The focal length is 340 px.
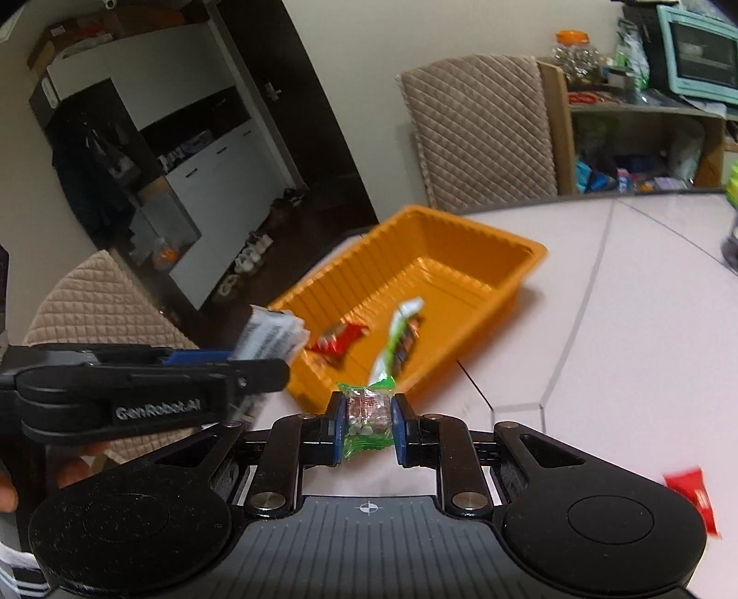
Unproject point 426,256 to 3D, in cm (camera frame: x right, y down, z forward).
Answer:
(7.9, -8.4, 46.2)

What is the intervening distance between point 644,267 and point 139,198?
2.489m

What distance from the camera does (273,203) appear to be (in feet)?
9.008

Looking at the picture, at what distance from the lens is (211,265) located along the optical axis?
7.012 feet

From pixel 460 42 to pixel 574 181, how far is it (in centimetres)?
60.7

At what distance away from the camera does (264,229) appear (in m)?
2.562

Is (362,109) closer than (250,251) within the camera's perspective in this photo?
Yes

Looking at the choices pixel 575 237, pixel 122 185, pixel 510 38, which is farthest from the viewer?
pixel 122 185

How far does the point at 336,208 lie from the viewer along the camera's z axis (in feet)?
8.350

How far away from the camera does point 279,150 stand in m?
2.762

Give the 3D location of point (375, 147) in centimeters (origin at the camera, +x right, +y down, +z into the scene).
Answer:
(2.9, -67.5, 124.7)

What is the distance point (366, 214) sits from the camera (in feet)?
7.370

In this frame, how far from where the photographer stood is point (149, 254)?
1913mm

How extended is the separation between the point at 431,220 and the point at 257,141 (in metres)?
2.746

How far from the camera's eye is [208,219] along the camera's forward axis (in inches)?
82.95

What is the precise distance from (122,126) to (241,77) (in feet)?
4.100

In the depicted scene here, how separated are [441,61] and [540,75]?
29.4 cm

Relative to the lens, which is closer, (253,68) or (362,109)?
(362,109)

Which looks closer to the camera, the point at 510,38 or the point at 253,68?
the point at 510,38

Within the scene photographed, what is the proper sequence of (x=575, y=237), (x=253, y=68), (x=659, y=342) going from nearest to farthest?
(x=659, y=342), (x=575, y=237), (x=253, y=68)

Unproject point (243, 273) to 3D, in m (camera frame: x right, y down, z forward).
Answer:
(-0.853, -0.305, 2.241)

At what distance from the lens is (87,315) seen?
25.99 inches

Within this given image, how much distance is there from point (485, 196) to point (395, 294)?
78.0cm
